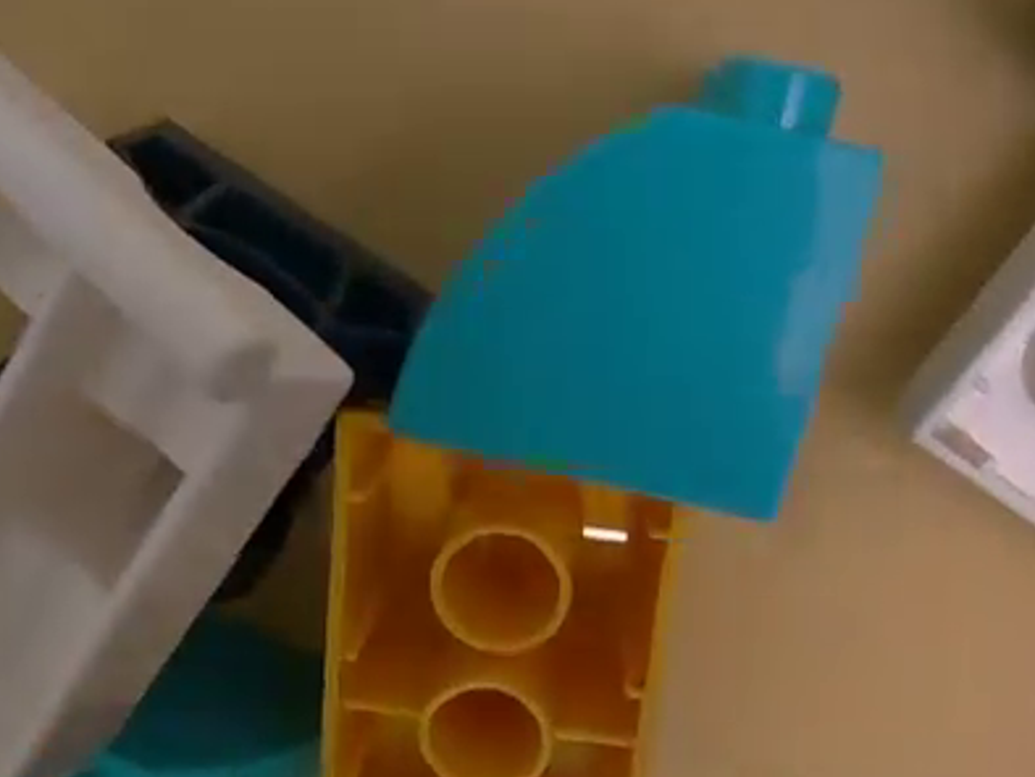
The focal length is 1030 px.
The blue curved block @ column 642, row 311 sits 7.7 centimetres from the camera.
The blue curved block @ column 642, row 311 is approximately 2.6 centimetres in width.
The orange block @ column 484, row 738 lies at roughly 10.5 centimetres from the camera.
